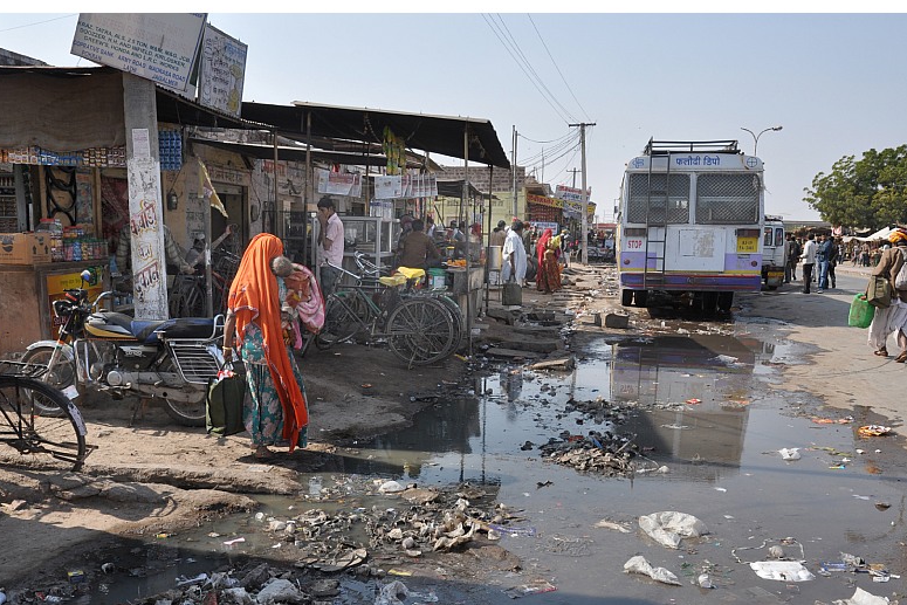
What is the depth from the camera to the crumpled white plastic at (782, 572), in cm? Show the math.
Opposite edges: (752, 570), (811, 572)
True size across the view ~ 31.9 cm
Size in the image = sqrt((811 - 752)**2 + (572 - 570)**2) = 59 px
Focal length ~ 800 px
Distance from the camera = focal length * true size / size in the image = 800 * 31.9 / 59 = 432.5 cm
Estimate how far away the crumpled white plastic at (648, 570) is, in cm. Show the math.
Opposite edges: (623, 566), (680, 582)
True size across the view ~ 31.5 cm
Size in the image = sqrt((680 - 623)**2 + (582 - 566)**2) = 59 px
Distance from the camera = focal length * true size / size in the image = 800 * 31.5 / 59 = 427.1 cm
